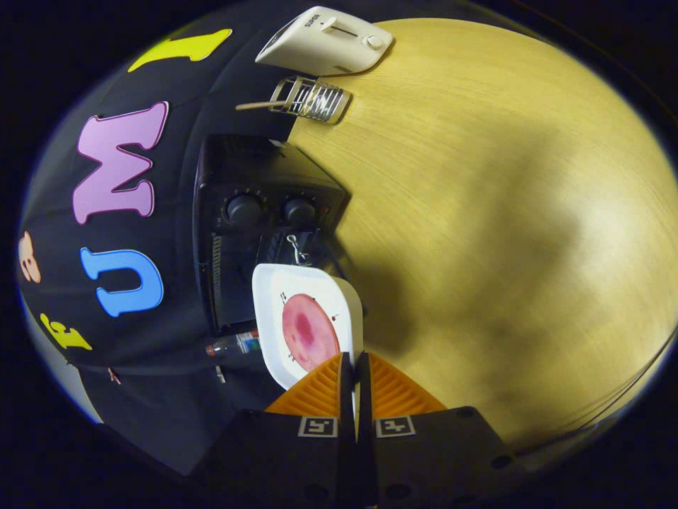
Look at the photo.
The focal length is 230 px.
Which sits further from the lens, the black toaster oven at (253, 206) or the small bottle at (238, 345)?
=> the small bottle
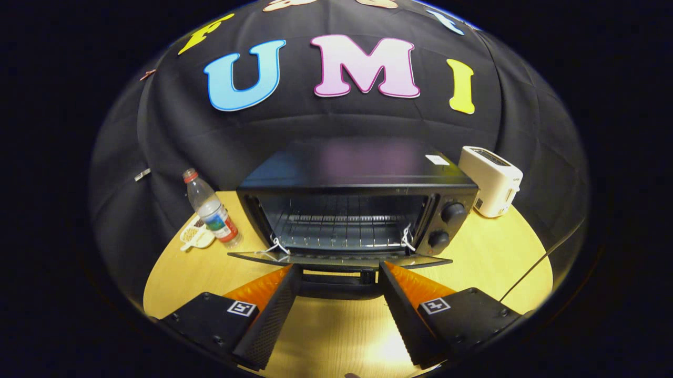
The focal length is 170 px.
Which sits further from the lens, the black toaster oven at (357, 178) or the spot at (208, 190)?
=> the spot at (208, 190)
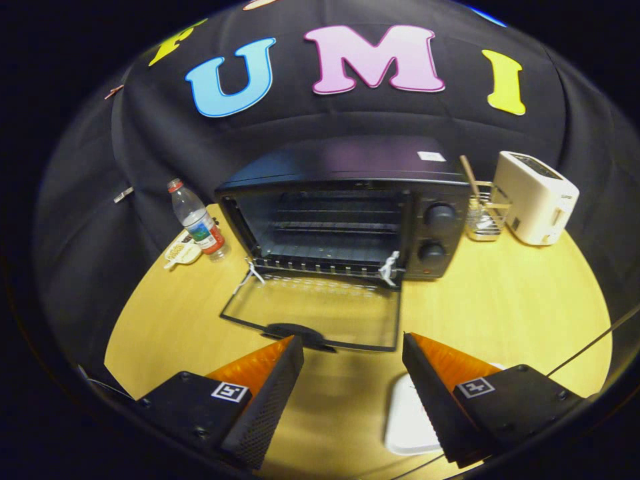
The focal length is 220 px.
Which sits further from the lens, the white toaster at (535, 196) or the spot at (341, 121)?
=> the spot at (341, 121)
